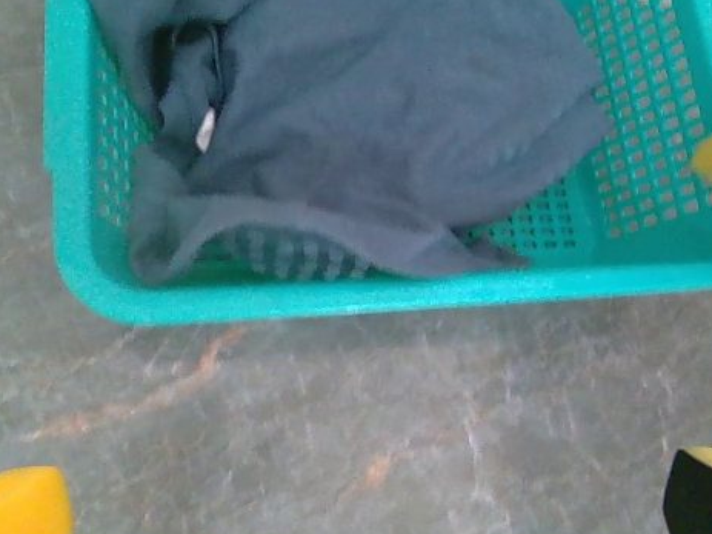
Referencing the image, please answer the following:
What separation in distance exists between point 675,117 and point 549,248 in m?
0.11

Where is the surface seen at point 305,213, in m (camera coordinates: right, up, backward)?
(-0.020, 0.021, -0.237)

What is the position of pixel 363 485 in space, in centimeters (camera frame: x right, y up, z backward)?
(0.4, -12.2, -33.8)

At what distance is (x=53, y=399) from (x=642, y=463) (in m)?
0.35

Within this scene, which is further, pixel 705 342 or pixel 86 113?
pixel 705 342

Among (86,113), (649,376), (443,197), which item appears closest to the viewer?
(86,113)

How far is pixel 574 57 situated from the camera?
1.191 ft

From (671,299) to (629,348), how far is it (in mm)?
52

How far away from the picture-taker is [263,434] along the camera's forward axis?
331 mm

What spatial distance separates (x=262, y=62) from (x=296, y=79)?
2.4cm

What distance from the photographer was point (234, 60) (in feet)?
1.04

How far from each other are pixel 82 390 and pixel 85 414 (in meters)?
0.01

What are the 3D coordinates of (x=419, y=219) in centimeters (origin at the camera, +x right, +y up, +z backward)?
(3.3, 2.5, -31.9)

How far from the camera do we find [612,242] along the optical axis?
1.316ft

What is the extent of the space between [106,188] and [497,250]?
0.22 m

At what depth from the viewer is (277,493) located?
32.6cm

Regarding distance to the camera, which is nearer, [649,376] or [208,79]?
[208,79]

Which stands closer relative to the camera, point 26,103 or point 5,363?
point 5,363

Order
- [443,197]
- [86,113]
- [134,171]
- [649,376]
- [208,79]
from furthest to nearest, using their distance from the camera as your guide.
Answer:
[649,376], [443,197], [208,79], [134,171], [86,113]

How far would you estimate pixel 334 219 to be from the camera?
241 millimetres

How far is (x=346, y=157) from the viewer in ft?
1.15

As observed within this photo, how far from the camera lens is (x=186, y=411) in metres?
0.32

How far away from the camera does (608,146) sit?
0.40 meters
